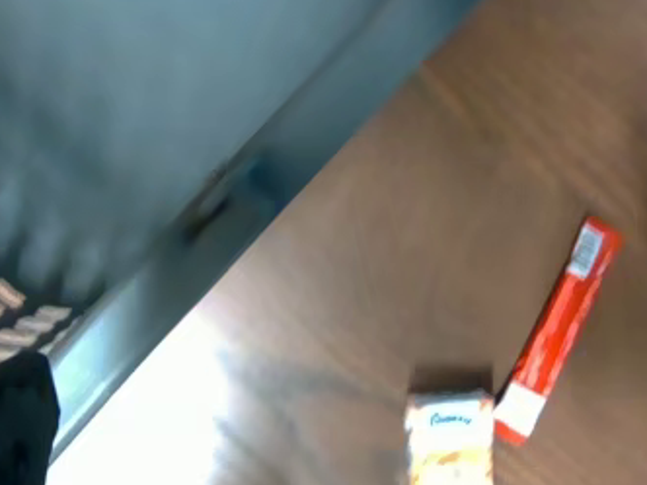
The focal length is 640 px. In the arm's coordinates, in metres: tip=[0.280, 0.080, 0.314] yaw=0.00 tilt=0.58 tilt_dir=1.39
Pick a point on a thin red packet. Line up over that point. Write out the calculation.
Thin red packet: at (532, 382)
Going straight down, the gripper lands at: (294, 270)
Offset right in the image ≈ 0.160 m
Offset up in the image ≈ -0.073 m
Image right, in the arm's axes = (cos(yaw), sin(yaw)) = (cos(0.00), sin(0.00)) = (1.000, 0.000)
Image up, in the arm's axes = (-sin(yaw), cos(yaw)) = (0.000, 1.000)
Move = offset right * image right + offset up * image up = 0.160 * (1.000, 0.000) + (-0.073) * (0.000, 1.000) = (0.160, -0.073) m
Target = tip + move = (0.280, 0.080) + (0.160, -0.073) = (0.440, 0.007) m
Distance to move = sqrt(0.160^2 + (-0.073)^2) = 0.176 m
Already lined up (within 0.02 m)? 0.176 >= 0.02, so no
